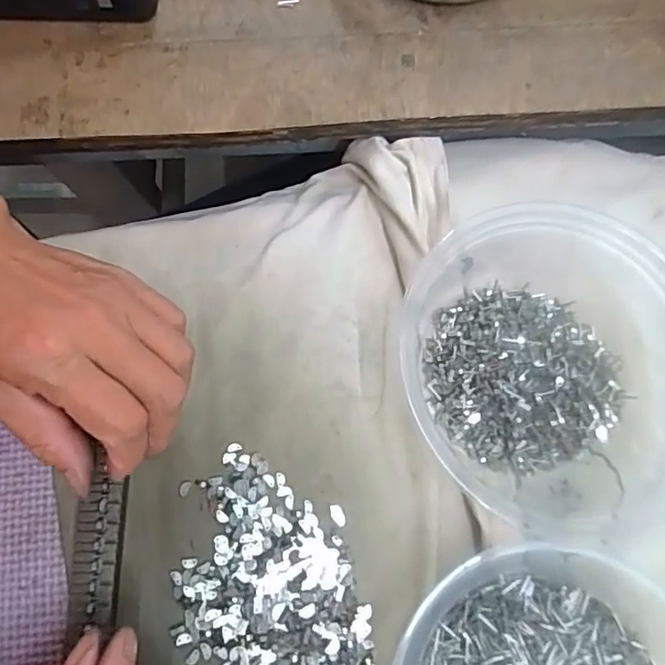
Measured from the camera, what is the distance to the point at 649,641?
0.244 m

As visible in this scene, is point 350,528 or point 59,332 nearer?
point 59,332

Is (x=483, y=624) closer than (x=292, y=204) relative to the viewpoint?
Yes

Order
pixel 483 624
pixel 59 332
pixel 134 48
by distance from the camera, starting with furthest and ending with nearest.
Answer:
pixel 134 48, pixel 483 624, pixel 59 332

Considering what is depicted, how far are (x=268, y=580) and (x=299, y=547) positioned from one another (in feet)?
0.061

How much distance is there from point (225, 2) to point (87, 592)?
292 millimetres

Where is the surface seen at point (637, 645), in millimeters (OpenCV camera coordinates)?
(117, 119, 242)

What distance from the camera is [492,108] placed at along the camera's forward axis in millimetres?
280

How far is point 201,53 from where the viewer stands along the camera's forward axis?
10.89 inches

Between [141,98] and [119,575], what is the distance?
0.224 metres

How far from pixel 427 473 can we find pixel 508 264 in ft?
0.364

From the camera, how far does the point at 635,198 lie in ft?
1.040

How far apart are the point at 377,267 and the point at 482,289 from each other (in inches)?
2.11

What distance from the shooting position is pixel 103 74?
271mm

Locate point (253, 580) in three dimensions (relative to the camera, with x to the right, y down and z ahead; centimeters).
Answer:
(-3.5, 10.5, 25.3)

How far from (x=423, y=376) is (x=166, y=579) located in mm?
147

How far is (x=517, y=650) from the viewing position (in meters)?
0.237

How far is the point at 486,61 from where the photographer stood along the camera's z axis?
288 millimetres

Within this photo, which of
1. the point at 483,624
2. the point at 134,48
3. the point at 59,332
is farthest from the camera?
the point at 134,48

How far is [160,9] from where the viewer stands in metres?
0.280

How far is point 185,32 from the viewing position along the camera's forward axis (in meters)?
0.278

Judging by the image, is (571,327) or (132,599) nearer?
(132,599)

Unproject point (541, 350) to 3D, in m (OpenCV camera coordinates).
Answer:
(0.099, 0.007, 0.280)
